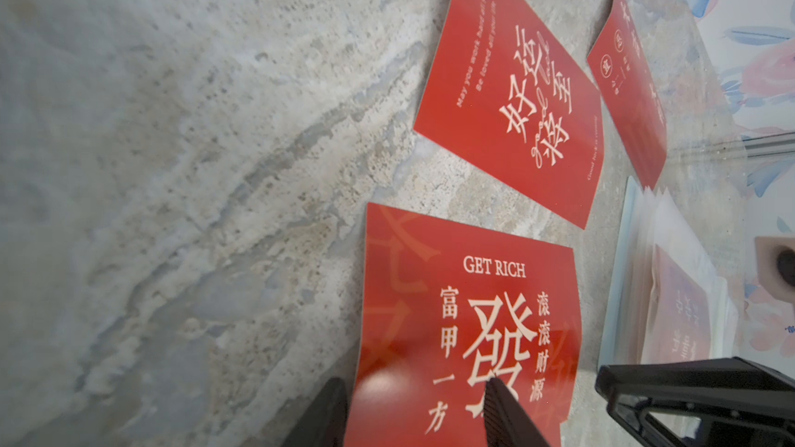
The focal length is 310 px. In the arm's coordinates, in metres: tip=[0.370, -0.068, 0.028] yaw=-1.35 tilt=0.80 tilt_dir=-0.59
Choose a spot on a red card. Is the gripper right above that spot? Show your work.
Red card: pixel (510, 107)
Spot straight below the gripper: (397, 376)
Offset right in the image: about 0.062 m
Offset up in the image: about 0.099 m
Image right, in the arm's axes = (cos(yaw), sin(yaw)) = (cos(-1.35), sin(-1.35)) = (0.219, -0.976)
Image up, in the arm's axes = (-sin(yaw), cos(yaw)) = (0.976, 0.219)
Move = offset right * image right + offset up * image up = 0.062 * (0.219, -0.976) + 0.099 * (0.976, 0.219) = (0.110, -0.039) m
Target = tip + move = (0.370, -0.068) + (0.110, -0.039) = (0.480, -0.107) m
Distance to move = sqrt(0.110^2 + (-0.039)^2) = 0.117 m
Lined up (within 0.02 m)? 0.117 >= 0.02, so no
